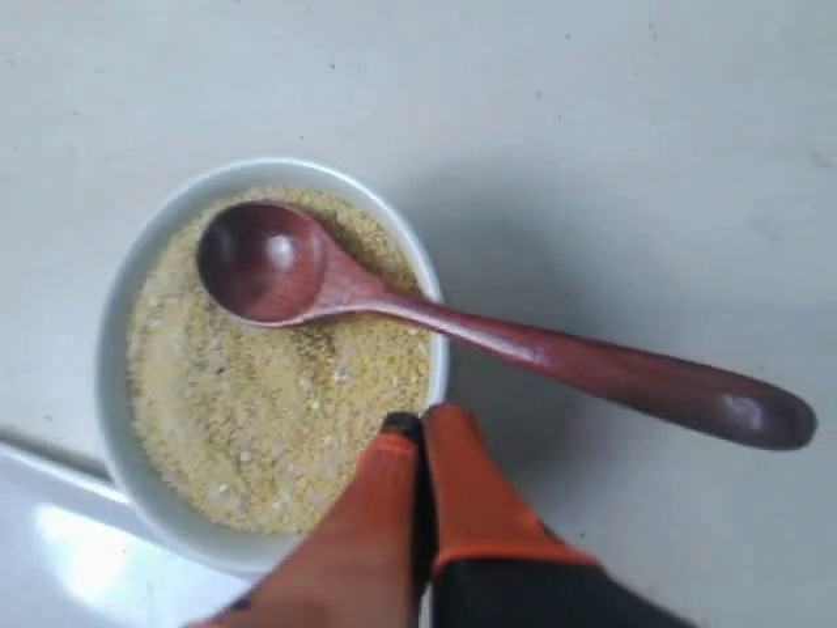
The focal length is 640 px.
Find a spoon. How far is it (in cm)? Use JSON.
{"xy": [271, 267], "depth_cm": 20.4}
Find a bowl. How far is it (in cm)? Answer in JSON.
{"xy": [196, 537], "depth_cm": 19.6}
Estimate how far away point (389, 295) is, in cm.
18.1
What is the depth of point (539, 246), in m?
0.221
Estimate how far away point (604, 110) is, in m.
0.219
